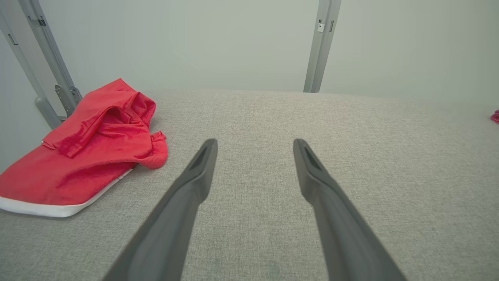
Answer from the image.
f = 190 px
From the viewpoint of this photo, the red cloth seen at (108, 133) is 25cm away.
